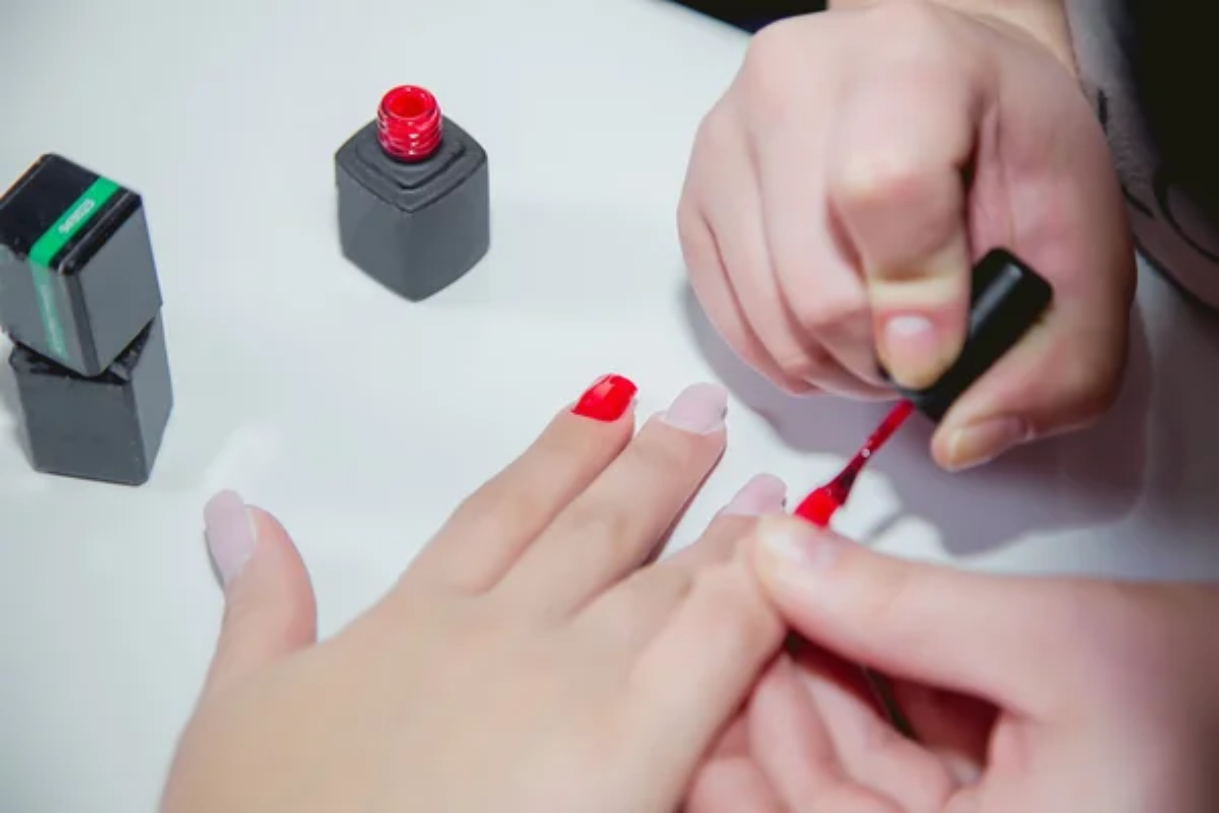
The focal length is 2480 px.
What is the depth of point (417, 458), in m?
0.56
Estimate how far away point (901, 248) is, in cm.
51.2
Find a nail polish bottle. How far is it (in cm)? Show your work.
Position in the image: (413, 196)
Edge pixels: (405, 86), (421, 299)
Size in pixels = √((421 - 405)² + (299 - 86)²) = 214 px
Real size ≈ 5.0 cm
Depth = focal length × real size / size in pixels = 2480 × 5.0 / 214 = 57.9 cm
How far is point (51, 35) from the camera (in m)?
0.63
